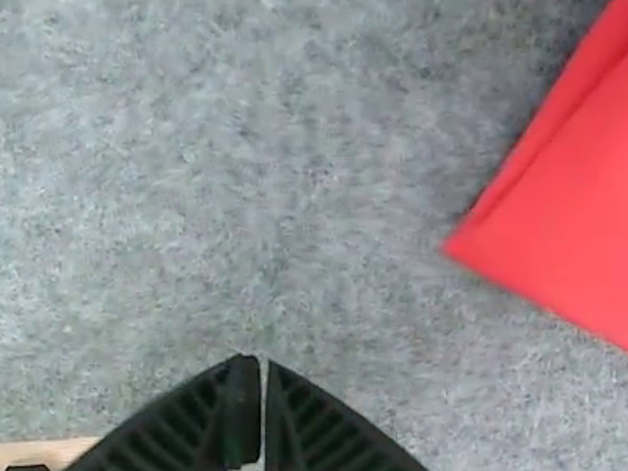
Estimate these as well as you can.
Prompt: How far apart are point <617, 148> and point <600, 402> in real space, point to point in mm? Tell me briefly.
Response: approx 98 mm

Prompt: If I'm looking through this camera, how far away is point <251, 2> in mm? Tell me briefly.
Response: I'd estimate 204 mm.

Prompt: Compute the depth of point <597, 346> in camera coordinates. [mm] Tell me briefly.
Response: Somewhere near 241 mm.

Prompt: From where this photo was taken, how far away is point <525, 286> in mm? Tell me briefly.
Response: About 208 mm.

